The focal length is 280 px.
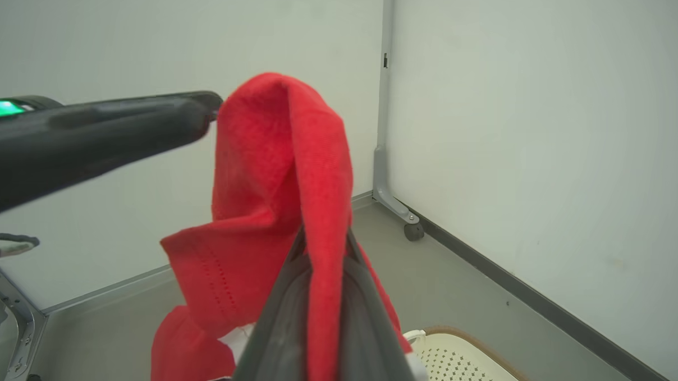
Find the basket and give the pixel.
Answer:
(465, 365)

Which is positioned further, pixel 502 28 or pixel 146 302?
pixel 146 302

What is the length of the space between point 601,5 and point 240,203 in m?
0.59

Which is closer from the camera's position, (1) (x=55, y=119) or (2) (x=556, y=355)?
(1) (x=55, y=119)

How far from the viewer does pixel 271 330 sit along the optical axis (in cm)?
6.1

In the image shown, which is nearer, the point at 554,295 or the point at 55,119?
the point at 55,119

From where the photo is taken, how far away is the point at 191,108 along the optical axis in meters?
0.09

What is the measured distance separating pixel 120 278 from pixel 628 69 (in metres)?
1.09

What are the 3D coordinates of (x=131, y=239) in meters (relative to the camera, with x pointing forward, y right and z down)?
(0.638, -0.502, 0.118)

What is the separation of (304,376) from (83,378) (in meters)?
0.74

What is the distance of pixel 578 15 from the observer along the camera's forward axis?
0.43m

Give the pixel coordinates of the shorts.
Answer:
(279, 174)

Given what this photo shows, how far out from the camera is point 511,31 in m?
0.53

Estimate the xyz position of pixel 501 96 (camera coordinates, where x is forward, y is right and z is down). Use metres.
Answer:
(0.573, 0.331, -0.191)

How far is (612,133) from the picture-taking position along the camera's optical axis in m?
0.43

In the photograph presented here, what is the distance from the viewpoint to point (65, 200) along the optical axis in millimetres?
541

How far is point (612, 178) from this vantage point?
1.454 feet

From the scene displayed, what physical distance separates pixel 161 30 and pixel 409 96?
0.60 meters

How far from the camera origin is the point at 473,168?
2.196ft
